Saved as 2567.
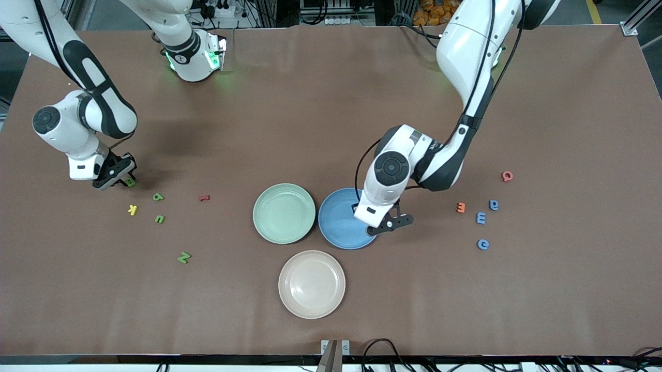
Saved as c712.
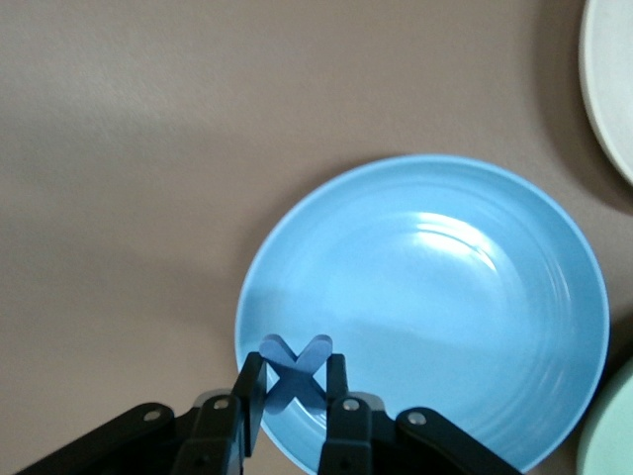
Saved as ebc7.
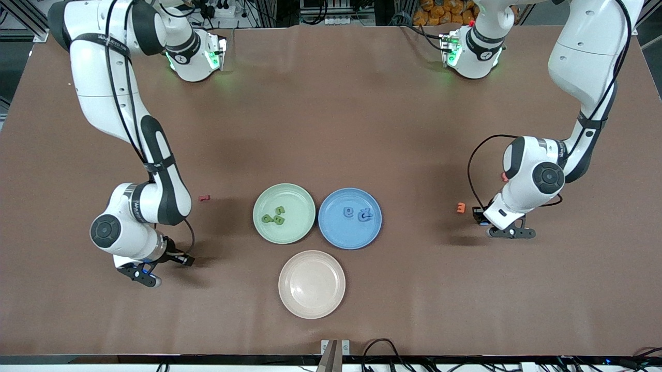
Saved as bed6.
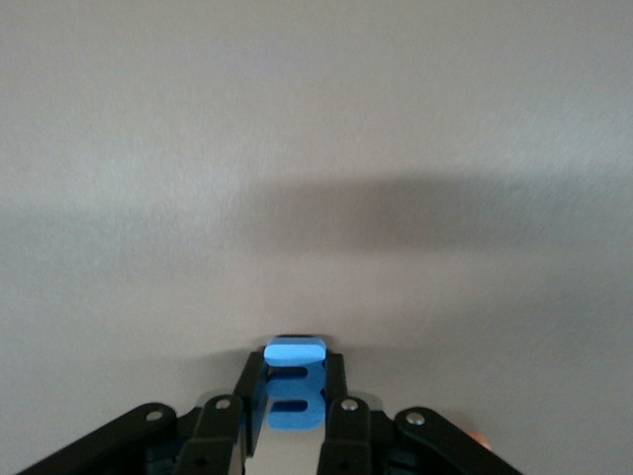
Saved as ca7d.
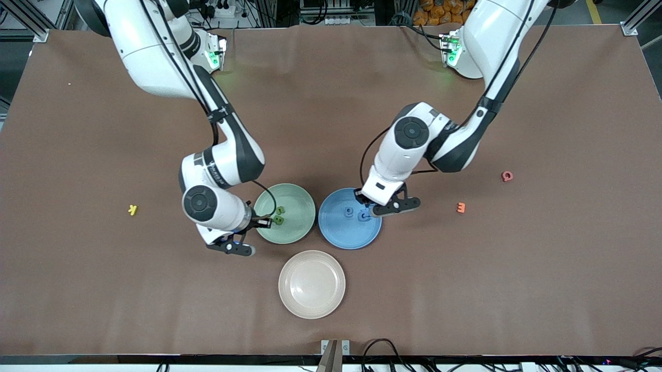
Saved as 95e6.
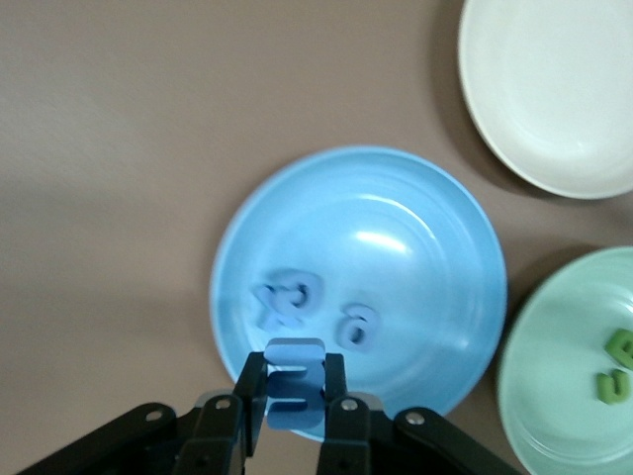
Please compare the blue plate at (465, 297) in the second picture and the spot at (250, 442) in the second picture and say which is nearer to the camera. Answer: The spot at (250, 442) in the second picture
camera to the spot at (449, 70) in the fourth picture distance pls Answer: 14.5 centimetres
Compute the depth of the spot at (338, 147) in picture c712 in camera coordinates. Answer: 21.3 centimetres
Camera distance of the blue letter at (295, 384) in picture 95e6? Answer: 14.7 centimetres
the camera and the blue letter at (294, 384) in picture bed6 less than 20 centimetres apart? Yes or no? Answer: Yes
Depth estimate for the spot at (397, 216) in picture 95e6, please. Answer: 27.5 centimetres
